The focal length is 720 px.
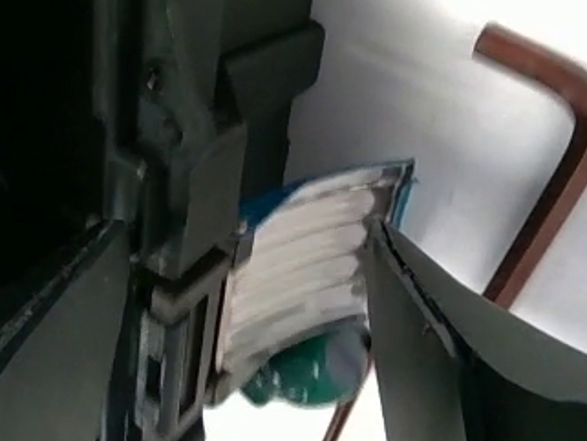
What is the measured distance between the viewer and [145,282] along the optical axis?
0.179 metres

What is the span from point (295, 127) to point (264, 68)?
5.6 centimetres

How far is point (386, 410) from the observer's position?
128 mm

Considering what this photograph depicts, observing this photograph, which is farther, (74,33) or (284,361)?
(74,33)

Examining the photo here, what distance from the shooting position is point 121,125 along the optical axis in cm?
15.9

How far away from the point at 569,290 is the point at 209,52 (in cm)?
14.4

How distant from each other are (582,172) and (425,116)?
0.051 metres

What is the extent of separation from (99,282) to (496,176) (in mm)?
145

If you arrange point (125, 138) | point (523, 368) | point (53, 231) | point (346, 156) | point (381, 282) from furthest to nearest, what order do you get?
1. point (53, 231)
2. point (346, 156)
3. point (125, 138)
4. point (381, 282)
5. point (523, 368)

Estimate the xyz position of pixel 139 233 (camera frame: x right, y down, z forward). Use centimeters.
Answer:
(-3.6, 0.3, 16.9)

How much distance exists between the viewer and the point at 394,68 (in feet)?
0.756

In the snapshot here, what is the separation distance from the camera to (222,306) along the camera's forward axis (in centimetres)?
20.1

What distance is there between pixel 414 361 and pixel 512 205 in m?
0.140

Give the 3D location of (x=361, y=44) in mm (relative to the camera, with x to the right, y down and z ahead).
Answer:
(22, -58, 232)

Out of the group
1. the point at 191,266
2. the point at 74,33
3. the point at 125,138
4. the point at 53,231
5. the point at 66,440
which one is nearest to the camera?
the point at 66,440

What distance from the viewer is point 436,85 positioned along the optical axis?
0.740 ft

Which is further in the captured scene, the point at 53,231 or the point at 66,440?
the point at 53,231

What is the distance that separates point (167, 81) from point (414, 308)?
0.261 feet

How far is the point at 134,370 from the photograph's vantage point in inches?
7.63

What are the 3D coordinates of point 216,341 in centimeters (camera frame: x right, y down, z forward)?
(-2.2, 3.4, 20.7)

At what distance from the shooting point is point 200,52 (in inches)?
6.12

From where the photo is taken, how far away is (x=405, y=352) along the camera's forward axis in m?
0.111
